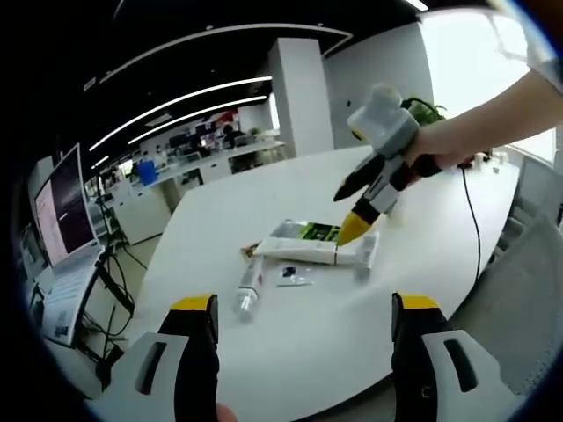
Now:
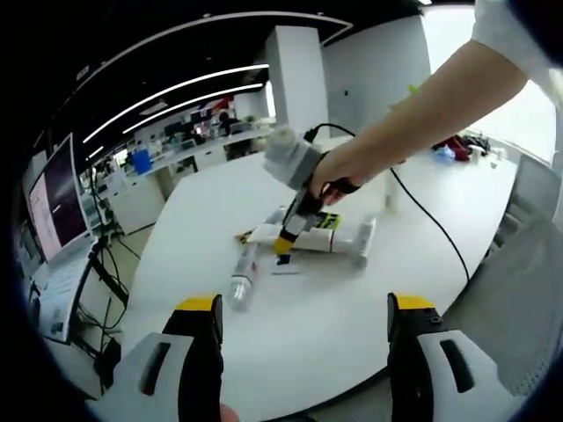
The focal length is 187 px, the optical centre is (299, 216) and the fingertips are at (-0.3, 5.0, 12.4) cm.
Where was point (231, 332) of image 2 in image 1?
[236, 342]
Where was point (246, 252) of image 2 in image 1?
[253, 265]
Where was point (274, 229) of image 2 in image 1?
[280, 242]
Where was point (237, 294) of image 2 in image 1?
[243, 304]
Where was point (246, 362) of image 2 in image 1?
[249, 371]
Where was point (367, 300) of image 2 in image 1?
[371, 310]
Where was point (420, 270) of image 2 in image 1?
[424, 278]
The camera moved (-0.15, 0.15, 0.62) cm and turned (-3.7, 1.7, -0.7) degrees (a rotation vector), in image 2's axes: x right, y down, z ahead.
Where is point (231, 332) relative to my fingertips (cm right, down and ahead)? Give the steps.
Match in image 1: (236, 342)
Lens distortion: too large to triangulate
Estimated depth ≈ 20.4 cm
Right of the camera ≈ -9.2 cm
Down from the camera ≈ 15.7 cm
From the fingertips = (right, down, depth) - fingertips = (-9.2, 15.7, 20.4) - (-0.3, 5.0, 12.4) = (-8.9, 10.7, 8.0) cm
Between the fingers? no
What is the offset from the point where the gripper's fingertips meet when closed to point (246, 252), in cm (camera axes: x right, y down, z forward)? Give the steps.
Match in image 1: (253, 265)
Lens distortion: small
With the camera's turn undone = (253, 265) rotated by (3.7, -1.7, 0.7) degrees = (247, 252)
Shift in x = 247 - 246 = 1 px, too small to triangulate
Estimated depth ≈ 30.0 cm
Right of the camera ≈ -8.9 cm
Down from the camera ≈ 6.0 cm
From the fingertips = (right, down, depth) - fingertips = (-8.9, 6.0, 30.0) - (-0.3, 5.0, 12.4) = (-8.6, 1.0, 17.6) cm
Between the fingers? no
